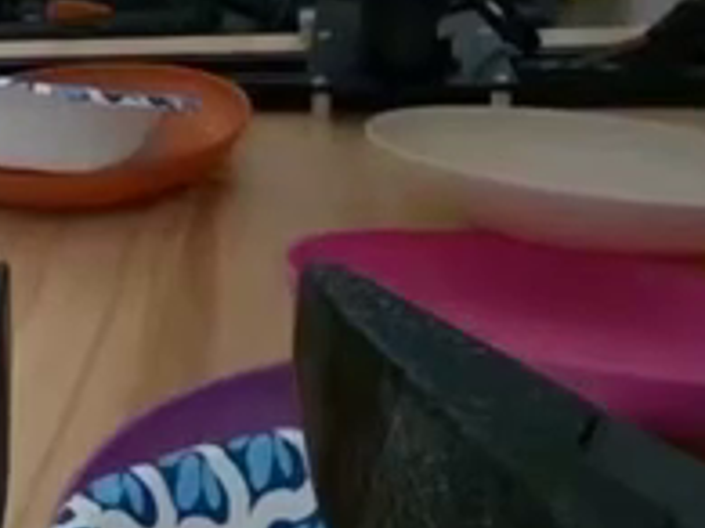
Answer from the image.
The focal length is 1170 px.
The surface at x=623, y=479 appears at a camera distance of 2.9in.
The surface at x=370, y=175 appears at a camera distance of 26.1in.
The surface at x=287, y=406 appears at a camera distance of 15.8in.
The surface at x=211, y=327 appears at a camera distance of 20.0in.
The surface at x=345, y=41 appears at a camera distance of 30.5in.
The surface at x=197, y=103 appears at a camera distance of 26.3in.
